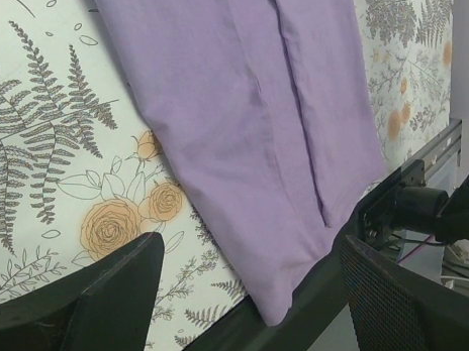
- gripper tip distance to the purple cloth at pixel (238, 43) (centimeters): 18.9
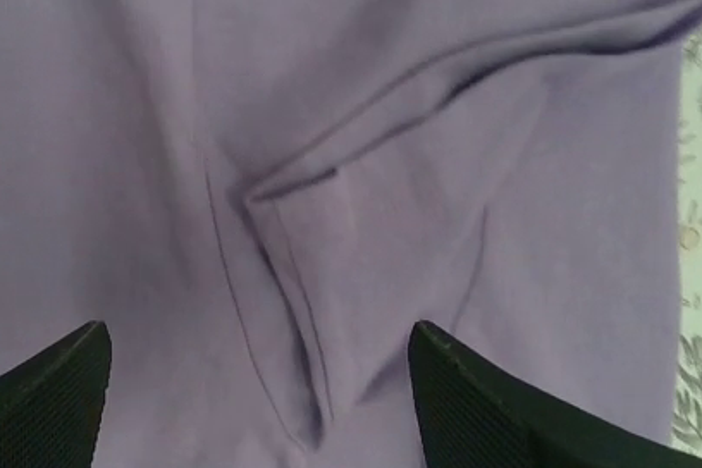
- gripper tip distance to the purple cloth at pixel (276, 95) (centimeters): 8.5
